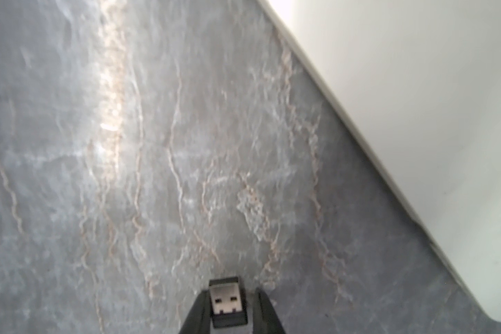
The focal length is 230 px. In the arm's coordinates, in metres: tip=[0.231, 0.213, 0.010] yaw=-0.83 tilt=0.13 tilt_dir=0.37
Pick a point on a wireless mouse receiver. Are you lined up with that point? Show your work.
Wireless mouse receiver: at (226, 302)
Spot straight below the gripper: (230, 308)
Gap right in the picture ≈ -0.002 m
Gap up in the picture ≈ 0.007 m
Picture right, in the arm's axes = (cos(yaw), sin(yaw)) = (cos(-0.83), sin(-0.83)) = (0.675, -0.738)
Picture up, in the arm's axes = (-sin(yaw), cos(yaw)) = (0.738, 0.675)
Move = gap right × picture right + gap up × picture up = -0.002 × (0.675, -0.738) + 0.007 × (0.738, 0.675) = (0.004, 0.006) m
Goal = tip + move = (0.231, 0.213) + (0.004, 0.006) = (0.235, 0.219) m
Distance to move = √(0.004² + 0.006²) = 0.007 m
Lined up (within 0.02 m)? 0.007 < 0.02, so yes
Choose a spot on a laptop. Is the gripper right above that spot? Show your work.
Laptop: at (434, 100)
Spot straight below the gripper: (230, 308)
Gap right in the picture ≈ 0.050 m
Gap up in the picture ≈ 0.077 m
Picture right, in the arm's axes = (cos(yaw), sin(yaw)) = (cos(-0.83), sin(-0.83)) = (0.675, -0.738)
Picture up, in the arm's axes = (-sin(yaw), cos(yaw)) = (0.738, 0.675)
Move = gap right × picture right + gap up × picture up = 0.050 × (0.675, -0.738) + 0.077 × (0.738, 0.675) = (0.091, 0.015) m
Goal = tip + move = (0.231, 0.213) + (0.091, 0.015) = (0.322, 0.228) m
Distance to move = √(0.091² + 0.015²) = 0.092 m
Lined up (within 0.02 m)? 0.092 ≥ 0.02, so no
